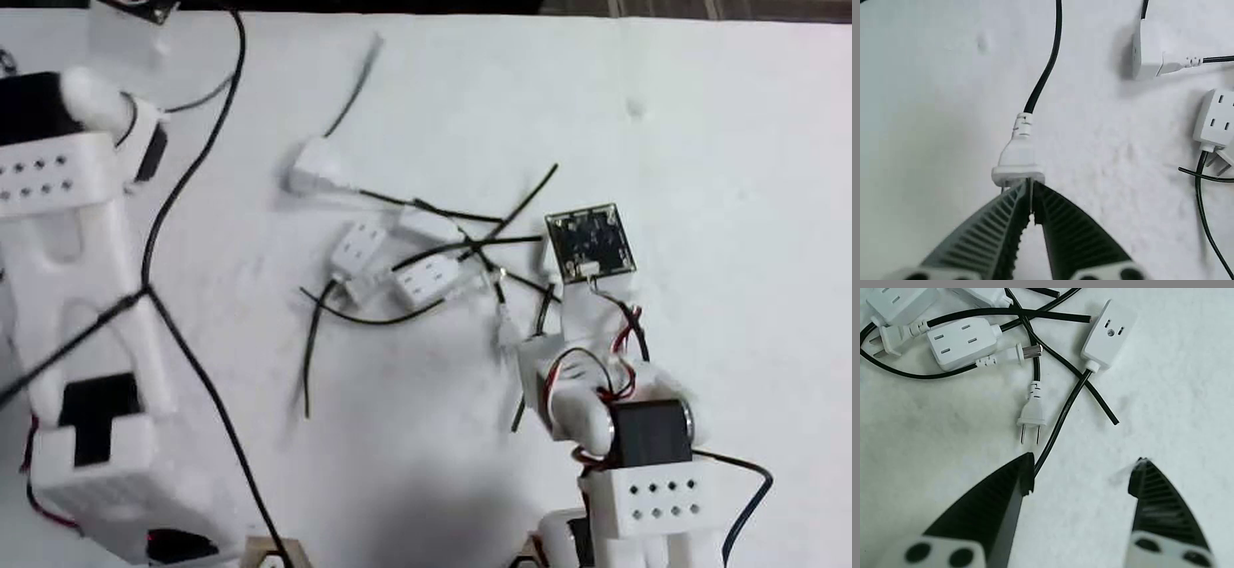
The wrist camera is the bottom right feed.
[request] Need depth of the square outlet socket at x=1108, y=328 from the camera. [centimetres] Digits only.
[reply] 20.7
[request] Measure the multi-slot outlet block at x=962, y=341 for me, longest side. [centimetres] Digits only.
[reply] 5.4
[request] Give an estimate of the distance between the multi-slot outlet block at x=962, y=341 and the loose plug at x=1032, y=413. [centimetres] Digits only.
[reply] 7.6
